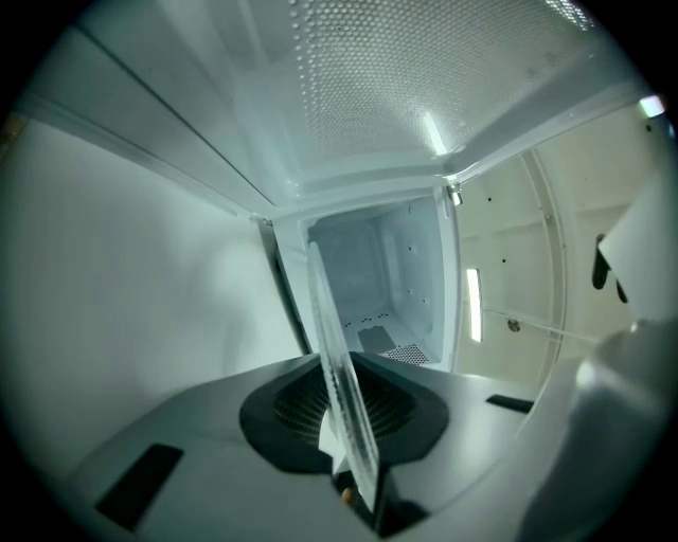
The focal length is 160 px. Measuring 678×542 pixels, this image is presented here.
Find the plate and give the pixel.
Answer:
(342,391)

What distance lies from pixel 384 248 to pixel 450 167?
0.992 ft

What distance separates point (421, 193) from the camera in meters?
0.171

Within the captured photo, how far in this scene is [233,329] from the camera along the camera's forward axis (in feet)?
0.321

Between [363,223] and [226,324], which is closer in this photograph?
[226,324]

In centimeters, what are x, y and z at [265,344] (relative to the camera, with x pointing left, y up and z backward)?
(6.8, -6.7, -13.5)

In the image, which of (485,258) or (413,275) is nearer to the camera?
(413,275)

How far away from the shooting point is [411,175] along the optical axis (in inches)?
4.81

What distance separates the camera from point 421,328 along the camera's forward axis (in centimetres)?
31.0

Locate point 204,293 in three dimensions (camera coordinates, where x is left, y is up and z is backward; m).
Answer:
(0.080, -0.013, -0.079)

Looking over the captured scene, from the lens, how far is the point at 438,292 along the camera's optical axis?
22.3 centimetres

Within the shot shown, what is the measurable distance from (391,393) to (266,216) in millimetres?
169

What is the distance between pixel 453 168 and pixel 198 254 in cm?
22.0

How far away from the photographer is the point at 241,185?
0.270 ft

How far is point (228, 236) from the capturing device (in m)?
0.116

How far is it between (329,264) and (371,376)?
369 mm

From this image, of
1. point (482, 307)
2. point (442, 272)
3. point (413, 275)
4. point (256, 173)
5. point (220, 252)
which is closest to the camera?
point (256, 173)

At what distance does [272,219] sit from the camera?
0.518 feet
